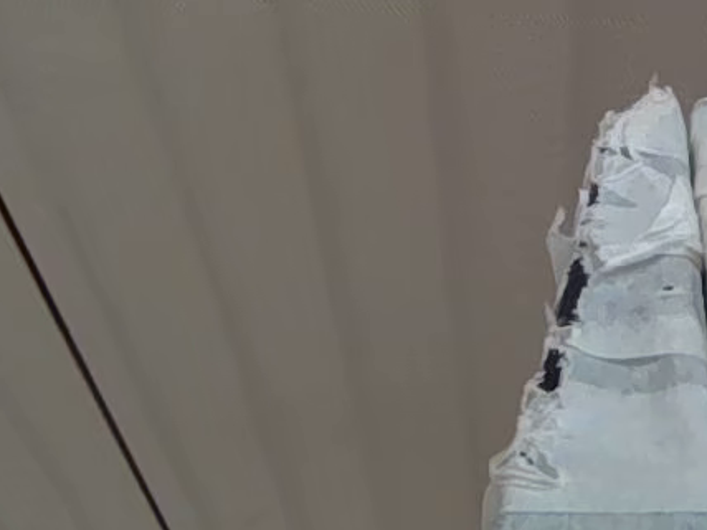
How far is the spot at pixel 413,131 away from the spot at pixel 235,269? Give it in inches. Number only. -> 3.8
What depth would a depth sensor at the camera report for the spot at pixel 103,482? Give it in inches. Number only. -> 21.4
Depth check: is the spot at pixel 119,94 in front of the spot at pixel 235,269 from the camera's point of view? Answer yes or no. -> yes
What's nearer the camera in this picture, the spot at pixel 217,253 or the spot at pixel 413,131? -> spot at pixel 413,131
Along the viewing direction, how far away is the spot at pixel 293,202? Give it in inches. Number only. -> 15.2
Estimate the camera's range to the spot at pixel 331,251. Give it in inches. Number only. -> 15.8
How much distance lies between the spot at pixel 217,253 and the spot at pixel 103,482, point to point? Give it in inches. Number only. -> 7.1
